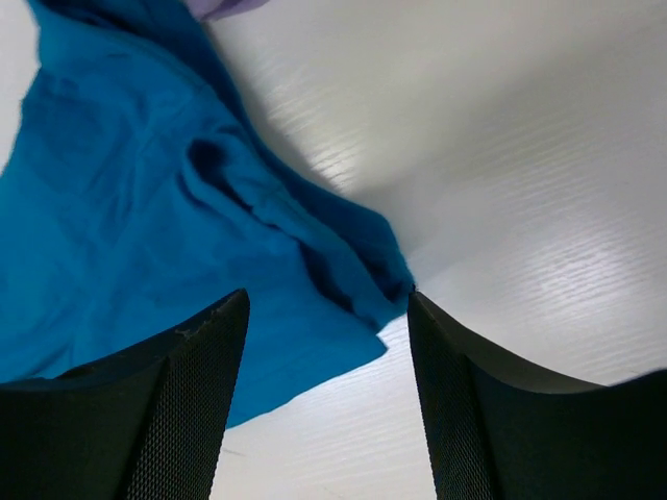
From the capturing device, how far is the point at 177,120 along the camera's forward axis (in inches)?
7.17

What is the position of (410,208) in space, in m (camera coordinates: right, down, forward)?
(0.032, -0.018, 0.198)

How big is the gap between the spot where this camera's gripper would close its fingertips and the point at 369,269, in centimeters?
5.5

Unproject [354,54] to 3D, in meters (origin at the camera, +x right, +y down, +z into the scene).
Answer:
(0.005, -0.086, 0.181)

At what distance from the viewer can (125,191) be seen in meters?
0.208

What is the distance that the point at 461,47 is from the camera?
0.172 meters

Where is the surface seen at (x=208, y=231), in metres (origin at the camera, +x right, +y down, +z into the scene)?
(-0.064, -0.007, 0.194)

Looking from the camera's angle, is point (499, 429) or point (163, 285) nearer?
point (499, 429)

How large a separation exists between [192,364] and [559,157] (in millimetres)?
168

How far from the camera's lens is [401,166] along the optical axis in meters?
0.192

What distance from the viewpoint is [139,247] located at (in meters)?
0.208

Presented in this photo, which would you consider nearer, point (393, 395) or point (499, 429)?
point (499, 429)

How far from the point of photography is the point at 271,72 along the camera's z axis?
0.190 metres

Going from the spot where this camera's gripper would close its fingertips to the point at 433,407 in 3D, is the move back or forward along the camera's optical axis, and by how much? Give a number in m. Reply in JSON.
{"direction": "back", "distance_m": 0.043}

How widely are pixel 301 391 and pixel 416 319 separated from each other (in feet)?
0.412

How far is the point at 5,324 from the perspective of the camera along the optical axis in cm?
26.0

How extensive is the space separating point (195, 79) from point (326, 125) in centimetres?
6.0

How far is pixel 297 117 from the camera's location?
0.194 meters

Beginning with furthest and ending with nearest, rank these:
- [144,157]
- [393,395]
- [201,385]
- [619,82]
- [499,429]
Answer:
[393,395], [144,157], [619,82], [201,385], [499,429]

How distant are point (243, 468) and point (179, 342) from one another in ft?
0.721

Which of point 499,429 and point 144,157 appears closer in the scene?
point 499,429

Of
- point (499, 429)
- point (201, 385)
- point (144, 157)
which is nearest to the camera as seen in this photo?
point (499, 429)

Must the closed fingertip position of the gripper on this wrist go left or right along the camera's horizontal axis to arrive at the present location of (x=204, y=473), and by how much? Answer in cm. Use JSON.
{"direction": "left", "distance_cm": 3.0}

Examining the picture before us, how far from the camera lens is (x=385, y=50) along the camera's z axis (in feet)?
0.584

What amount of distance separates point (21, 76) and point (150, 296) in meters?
0.136

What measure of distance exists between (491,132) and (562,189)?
0.041 metres

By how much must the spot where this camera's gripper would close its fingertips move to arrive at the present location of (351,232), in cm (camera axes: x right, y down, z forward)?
(1.0, -2.6, 5.0)
